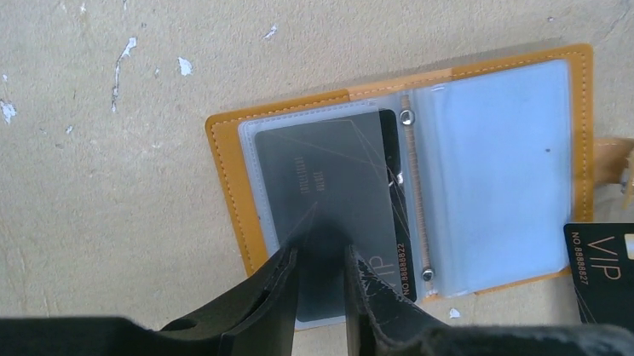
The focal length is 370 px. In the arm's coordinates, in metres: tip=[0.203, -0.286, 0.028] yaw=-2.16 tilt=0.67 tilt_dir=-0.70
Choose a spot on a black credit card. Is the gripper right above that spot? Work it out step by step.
Black credit card: pixel (327, 159)
Going straight down, the gripper lands at: (319, 251)
Error right in the image ≈ 0.003 m
Error up in the image ≈ 0.038 m
Image right, in the arm's axes = (cos(yaw), sin(yaw)) = (cos(-2.16), sin(-2.16)) = (-0.556, -0.831)
Image up, in the arm's axes = (-sin(yaw), cos(yaw)) = (0.831, -0.556)
Move = error right × image right + error up × image up = 0.003 × (-0.556, -0.831) + 0.038 × (0.831, -0.556) = (0.030, -0.024) m
Target = tip + move = (0.203, -0.286) + (0.030, -0.024) = (0.233, -0.310) m
Distance to move = √(0.030² + (-0.024)²) = 0.038 m
Lined up (within 0.02 m)? 0.038 ≥ 0.02, so no
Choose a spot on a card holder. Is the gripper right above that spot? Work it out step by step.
Card holder: pixel (500, 145)
Going straight down, the gripper lands at: (319, 251)
Error right in the image ≈ 0.073 m
Error up in the image ≈ 0.045 m
Image right, in the arm's axes = (cos(yaw), sin(yaw)) = (cos(-2.16), sin(-2.16)) = (-0.556, -0.831)
Image up, in the arm's axes = (-sin(yaw), cos(yaw)) = (0.831, -0.556)
Move = error right × image right + error up × image up = 0.073 × (-0.556, -0.831) + 0.045 × (0.831, -0.556) = (-0.003, -0.086) m
Target = tip + move = (0.203, -0.286) + (-0.003, -0.086) = (0.200, -0.372) m
Distance to move = √((-0.003)² + (-0.086)²) = 0.086 m
Lined up (within 0.02 m)? 0.086 ≥ 0.02, so no
